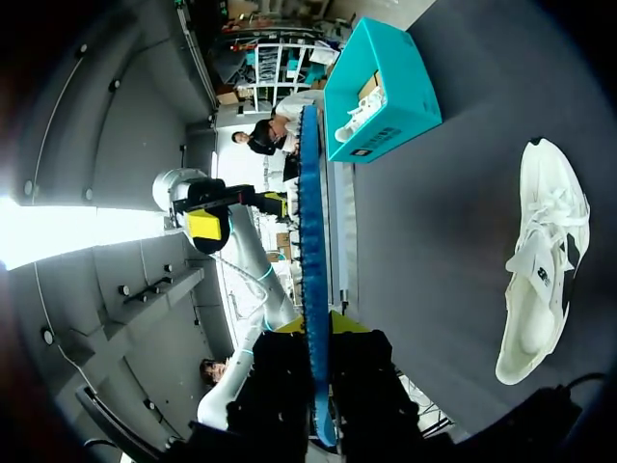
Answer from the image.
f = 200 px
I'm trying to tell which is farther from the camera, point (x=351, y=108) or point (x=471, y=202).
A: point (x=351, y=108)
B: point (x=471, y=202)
A
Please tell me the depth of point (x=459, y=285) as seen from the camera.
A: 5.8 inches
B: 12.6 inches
B
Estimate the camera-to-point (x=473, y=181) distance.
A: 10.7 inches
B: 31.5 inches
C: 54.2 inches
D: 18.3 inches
A
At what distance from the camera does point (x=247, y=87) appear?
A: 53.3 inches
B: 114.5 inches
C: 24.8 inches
B
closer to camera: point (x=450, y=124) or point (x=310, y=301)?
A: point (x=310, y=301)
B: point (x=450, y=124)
A
